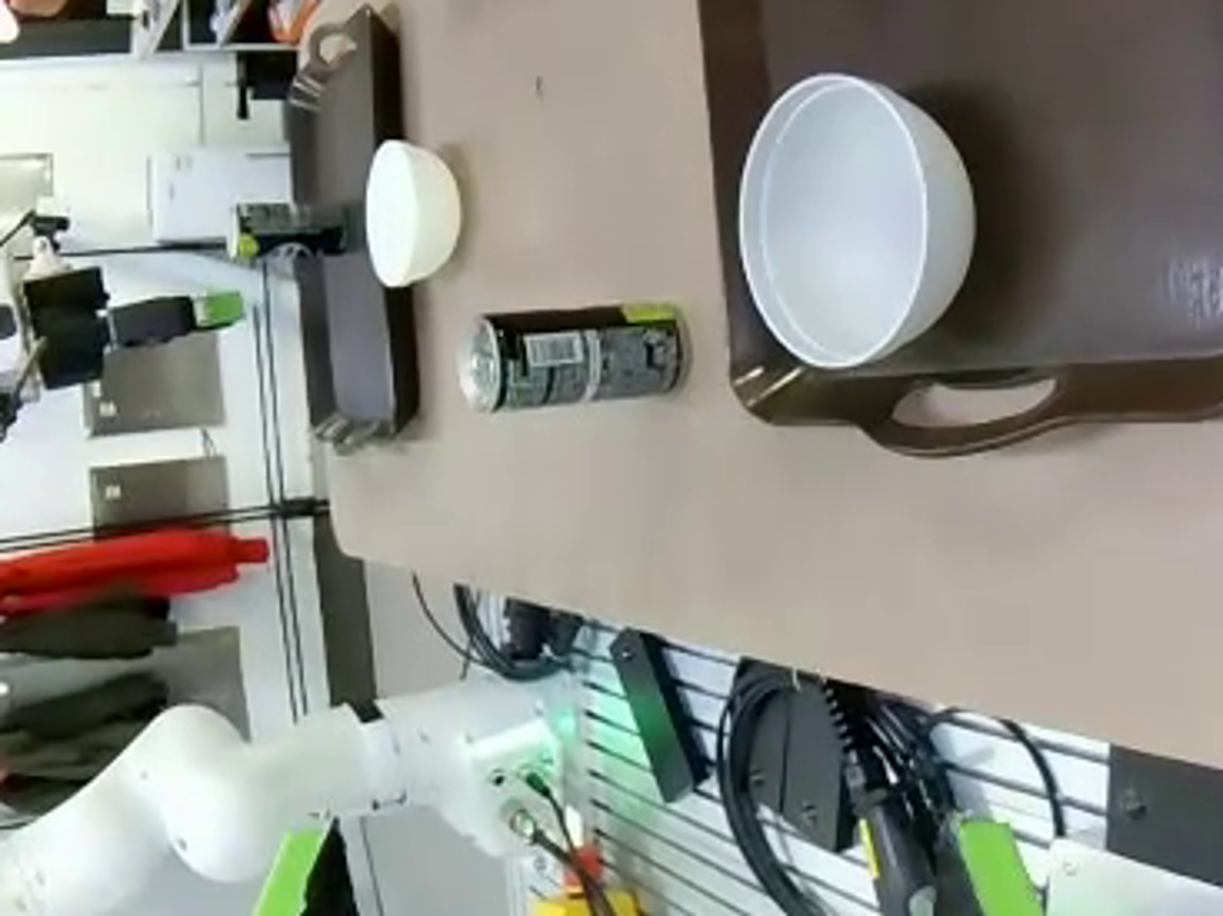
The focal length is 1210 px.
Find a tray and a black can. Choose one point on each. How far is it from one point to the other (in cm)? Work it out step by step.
Tray: pixel (1061, 21), depth: about 39.8 cm
Black can: pixel (588, 354), depth: about 61.5 cm
Difference across the image: about 20.4 cm
Depth difference = 61.5 - 39.8 = 21.7 cm
Total distance = sqrt(difference across the image^2 + depth difference^2) = sqrt(20.4^2 + 21.7^2) = 29.8 cm
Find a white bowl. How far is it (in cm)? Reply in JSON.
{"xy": [854, 188], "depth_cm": 48.3}
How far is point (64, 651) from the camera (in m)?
4.049
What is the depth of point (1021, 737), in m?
0.665
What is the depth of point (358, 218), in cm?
103.9
